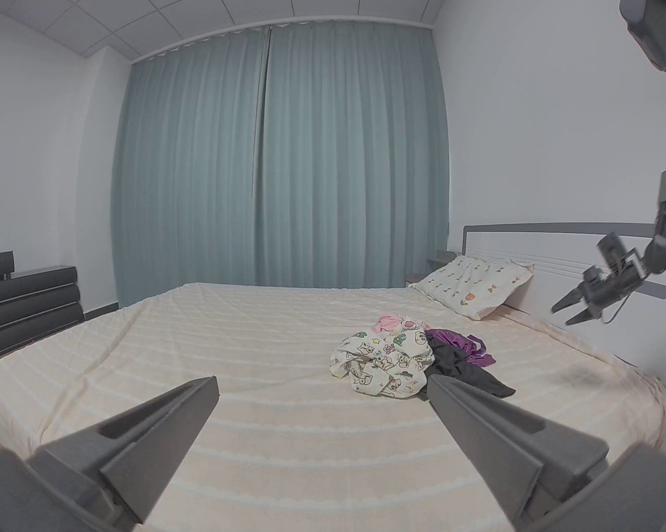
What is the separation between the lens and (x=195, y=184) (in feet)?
5.801

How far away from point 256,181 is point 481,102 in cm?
178.0

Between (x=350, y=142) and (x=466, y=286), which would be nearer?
(x=466, y=286)

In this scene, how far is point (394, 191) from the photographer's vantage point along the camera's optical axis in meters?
1.801

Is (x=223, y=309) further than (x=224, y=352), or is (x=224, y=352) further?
(x=223, y=309)

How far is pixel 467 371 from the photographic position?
20.63 inches

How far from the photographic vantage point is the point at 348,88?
167.5 cm

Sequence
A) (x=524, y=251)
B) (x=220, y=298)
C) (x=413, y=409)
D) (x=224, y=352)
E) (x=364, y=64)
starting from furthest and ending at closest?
(x=364, y=64) → (x=220, y=298) → (x=524, y=251) → (x=224, y=352) → (x=413, y=409)

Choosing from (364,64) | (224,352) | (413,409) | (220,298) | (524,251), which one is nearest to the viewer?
(413,409)

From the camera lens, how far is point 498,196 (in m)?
1.170

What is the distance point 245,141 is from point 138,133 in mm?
1270

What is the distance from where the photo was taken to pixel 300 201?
1.793 meters

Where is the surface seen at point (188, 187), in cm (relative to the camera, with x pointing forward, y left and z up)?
(177.1, 128.4, 71.2)

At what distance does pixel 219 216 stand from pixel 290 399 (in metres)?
1.763

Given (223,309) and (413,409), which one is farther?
(223,309)

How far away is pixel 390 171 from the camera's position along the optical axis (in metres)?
1.776

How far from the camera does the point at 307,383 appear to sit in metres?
0.520

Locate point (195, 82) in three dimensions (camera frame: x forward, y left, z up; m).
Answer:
(1.626, 1.302, 1.793)

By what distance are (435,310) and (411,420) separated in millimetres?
752

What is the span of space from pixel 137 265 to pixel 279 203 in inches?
63.96

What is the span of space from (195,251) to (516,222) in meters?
2.361

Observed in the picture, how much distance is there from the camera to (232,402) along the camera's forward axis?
42.7 cm

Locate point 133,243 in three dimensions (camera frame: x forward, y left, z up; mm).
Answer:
(1824, 2006, 233)
